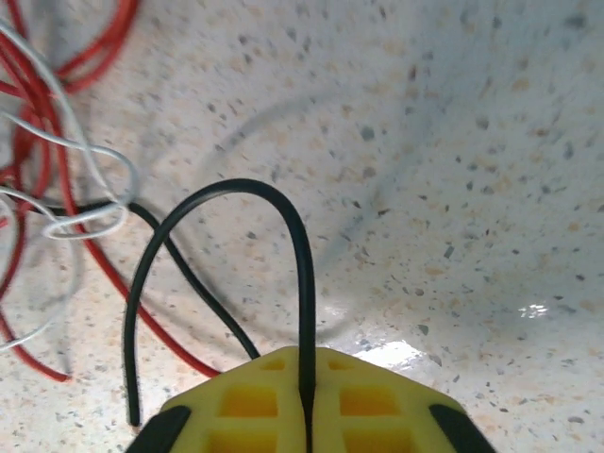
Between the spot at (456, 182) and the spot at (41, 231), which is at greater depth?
the spot at (41, 231)
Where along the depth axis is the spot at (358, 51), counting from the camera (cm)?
9.5 cm
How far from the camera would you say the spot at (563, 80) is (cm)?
8.3 cm
